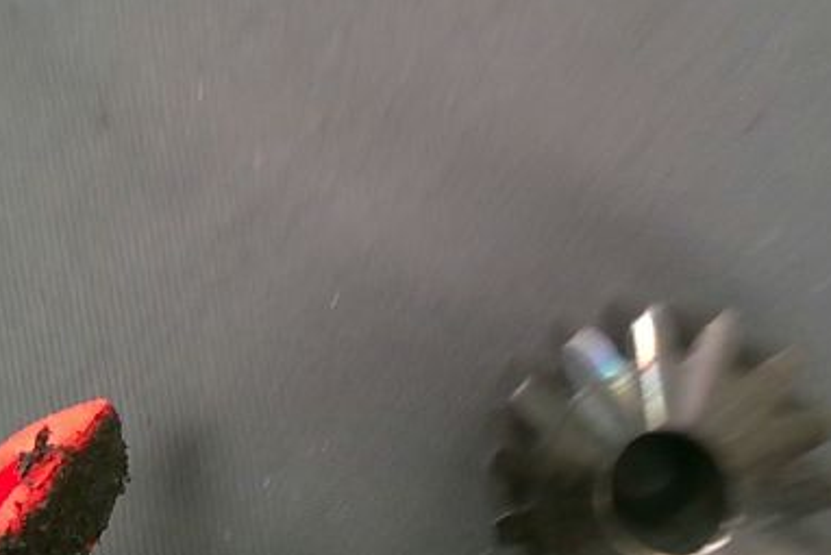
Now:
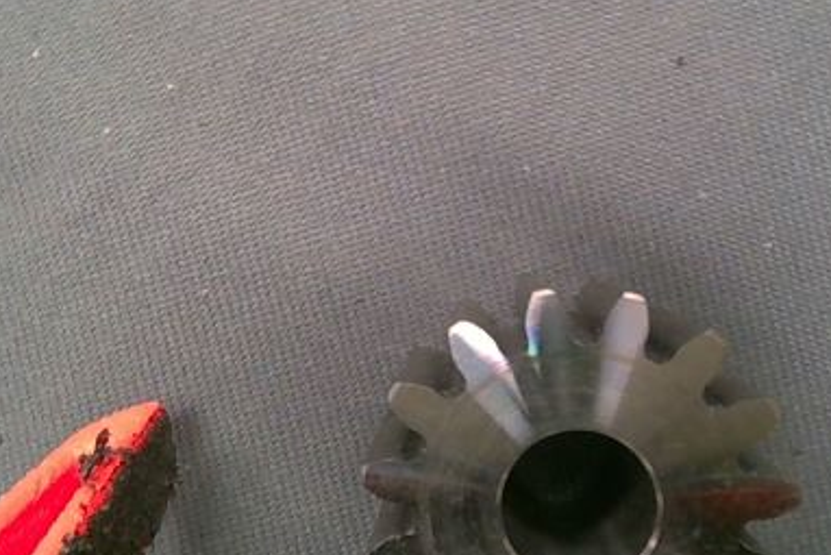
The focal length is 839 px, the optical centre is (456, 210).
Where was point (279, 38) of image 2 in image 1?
[410, 86]
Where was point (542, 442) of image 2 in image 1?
[641, 439]
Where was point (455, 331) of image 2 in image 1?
[572, 343]
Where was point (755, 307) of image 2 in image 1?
[810, 338]
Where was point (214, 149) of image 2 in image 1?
[349, 178]
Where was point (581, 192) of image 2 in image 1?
[664, 231]
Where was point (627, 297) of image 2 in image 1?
[719, 319]
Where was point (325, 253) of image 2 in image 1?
[440, 273]
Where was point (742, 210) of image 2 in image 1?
[802, 253]
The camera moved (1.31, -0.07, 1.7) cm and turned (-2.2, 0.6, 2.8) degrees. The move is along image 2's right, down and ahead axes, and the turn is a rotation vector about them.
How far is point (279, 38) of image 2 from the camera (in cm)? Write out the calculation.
Match in image 1: (410, 86)
Lens distortion: small
Corrected for the turn = (410, 86) rotated by (2.2, -0.6, -2.8) degrees = (394, 55)
Shift in x = 394 - 279 = 115 px
Pixels from centre = 394 - 456 = -62 px
Depth = (focal length · move right - pixels from centre · move ahead) / shift = (839 · 1.31 - (-62) · 1.7) / 115 = (1099.09 - (-105.4)) / 115 = 1204.49 / 115 = 10.5 cm
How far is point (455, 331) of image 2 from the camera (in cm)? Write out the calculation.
Match in image 1: (572, 343)
Lens distortion: small
Corrected for the turn = (572, 343) rotated by (2.2, -0.6, -2.8) degrees = (568, 304)
Shift in x = 568 - 455 = 113 px
Pixels from centre = 568 - 456 = 112 px
Depth = (focal length · move right - pixels from centre · move ahead) / shift = (839 · 1.31 - 112 · 1.7) / 113 = (1099.09 - 190.4) / 113 = 908.69 / 113 = 8.0 cm
